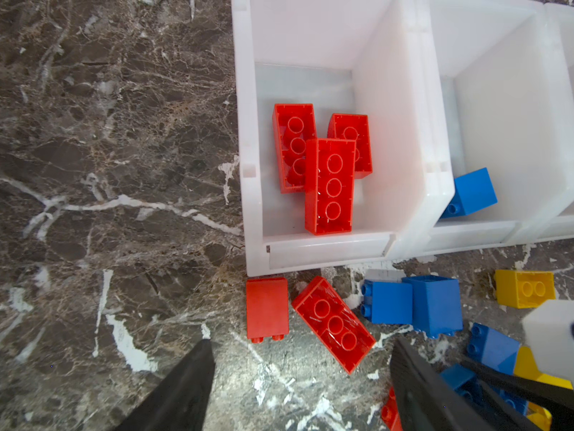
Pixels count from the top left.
Operator: If a laser pointer held at the small red lego at pixel [329, 187] put its dot on the blue lego at pixel [475, 195], in which direction across the image was it shining, left or right?
Robot: right
Operator: From the camera's angle, does the blue lego at pixel [475, 195] head right if it's pushed away from the small red lego at pixel [329, 187]?
Robot: yes
